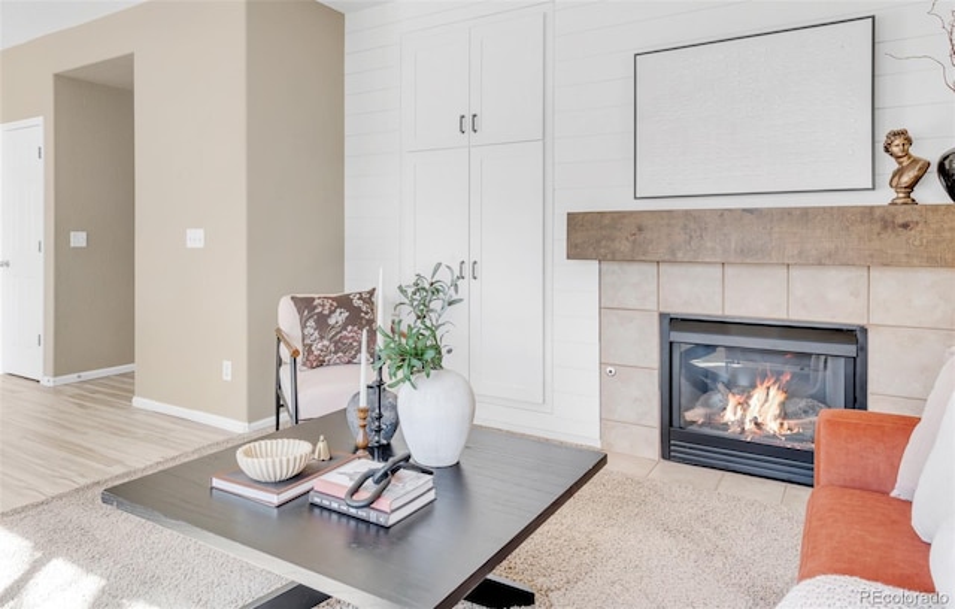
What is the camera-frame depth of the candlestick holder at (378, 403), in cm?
195.8
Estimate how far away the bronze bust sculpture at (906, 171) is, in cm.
256.8
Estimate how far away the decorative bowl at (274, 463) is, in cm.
159.3
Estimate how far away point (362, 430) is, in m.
1.856
